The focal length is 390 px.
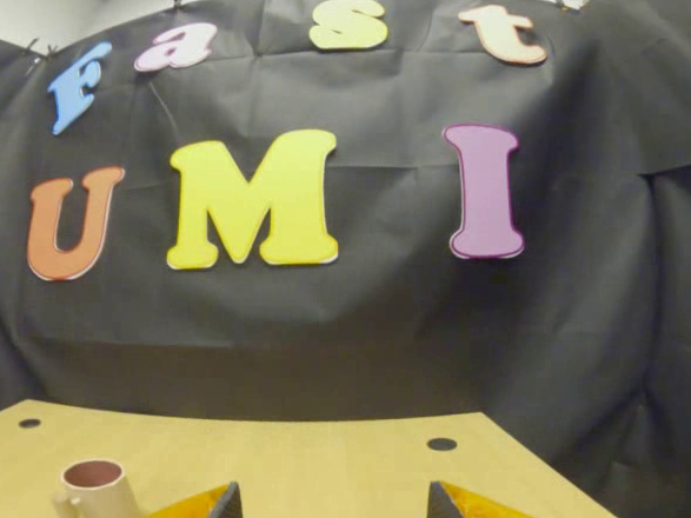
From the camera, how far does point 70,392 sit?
64.2cm

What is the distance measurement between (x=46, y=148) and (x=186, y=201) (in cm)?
55.8

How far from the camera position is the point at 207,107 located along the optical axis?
77.1cm

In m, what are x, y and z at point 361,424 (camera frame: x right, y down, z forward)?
(0.032, 0.349, 0.642)

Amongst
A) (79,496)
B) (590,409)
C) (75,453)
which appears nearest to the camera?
(79,496)

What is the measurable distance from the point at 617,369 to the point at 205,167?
0.983 meters

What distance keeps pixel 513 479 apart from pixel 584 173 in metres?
0.672

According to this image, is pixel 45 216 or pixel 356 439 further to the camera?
pixel 45 216

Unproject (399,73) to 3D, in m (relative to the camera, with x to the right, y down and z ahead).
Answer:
(0.121, -0.487, 0.757)

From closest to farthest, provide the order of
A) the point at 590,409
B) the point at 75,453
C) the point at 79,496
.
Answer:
the point at 79,496 < the point at 75,453 < the point at 590,409

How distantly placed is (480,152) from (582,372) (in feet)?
1.739

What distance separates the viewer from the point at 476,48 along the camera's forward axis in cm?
74.8

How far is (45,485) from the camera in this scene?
1.042ft

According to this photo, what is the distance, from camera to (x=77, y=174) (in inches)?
29.30

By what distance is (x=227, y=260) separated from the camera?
2.303 ft

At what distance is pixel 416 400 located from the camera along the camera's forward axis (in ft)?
2.204

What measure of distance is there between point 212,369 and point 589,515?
0.693 m

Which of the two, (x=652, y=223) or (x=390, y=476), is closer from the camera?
(x=390, y=476)

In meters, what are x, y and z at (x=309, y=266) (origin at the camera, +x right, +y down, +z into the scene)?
(-0.067, 0.015, 0.696)

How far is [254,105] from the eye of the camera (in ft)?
2.524

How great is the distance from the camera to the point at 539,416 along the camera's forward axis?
62.1cm

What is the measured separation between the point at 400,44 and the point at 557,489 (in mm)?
1044

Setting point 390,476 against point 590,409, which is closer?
point 390,476
